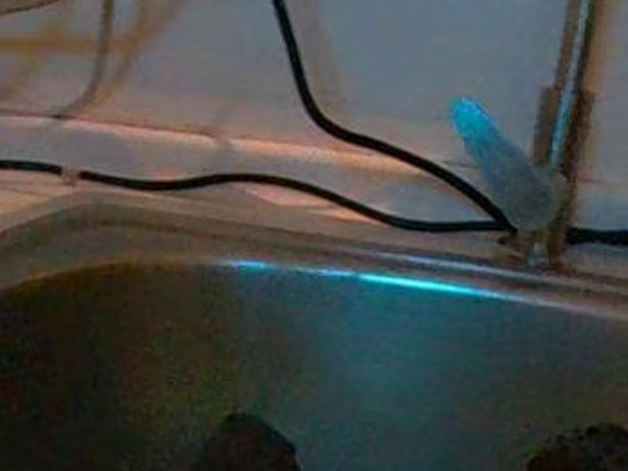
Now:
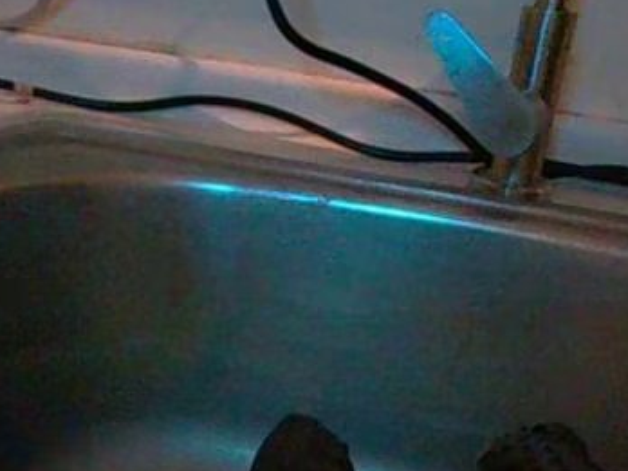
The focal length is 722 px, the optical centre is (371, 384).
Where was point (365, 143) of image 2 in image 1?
[393, 215]
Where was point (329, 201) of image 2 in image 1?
[359, 275]
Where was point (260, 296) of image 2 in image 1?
[294, 366]
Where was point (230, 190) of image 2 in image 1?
[262, 266]
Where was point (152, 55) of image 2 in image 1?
[190, 137]
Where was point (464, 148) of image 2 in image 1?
[490, 218]
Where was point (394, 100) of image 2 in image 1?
[420, 175]
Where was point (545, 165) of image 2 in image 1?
[569, 233]
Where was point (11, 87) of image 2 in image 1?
[59, 171]
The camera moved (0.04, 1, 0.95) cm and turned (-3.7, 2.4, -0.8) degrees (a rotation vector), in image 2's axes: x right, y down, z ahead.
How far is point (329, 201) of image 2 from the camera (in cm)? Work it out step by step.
Same point in image 1: (359, 275)
Lens distortion: small
With the camera's turn undone = (359, 275) rotated by (3.7, -2.4, 0.8) degrees = (330, 226)
Disparity in y = 226 - 201 = 25 px
Pixels from centre = 226 - 384 = -158 px
Depth = (focal length × move down - pixels from centre × move ahead) / disparity = (722 × 1 - (-158) × 0.95) / 25 = (722 - (-150.1)) / 25 = 872.1 / 25 = 34.9 cm
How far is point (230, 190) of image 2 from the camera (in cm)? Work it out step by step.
Same point in image 1: (262, 266)
Lens distortion: small
With the camera's turn undone = (262, 266) rotated by (3.7, -2.4, 0.8) degrees = (231, 215)
Disparity in y = 215 - 190 = 25 px
Pixels from centre = 215 - 384 = -169 px
Depth = (focal length × move down - pixels from centre × move ahead) / disparity = (722 × 1 - (-169) × 0.95) / 25 = (722 - (-160.55)) / 25 = 882.55 / 25 = 35.3 cm
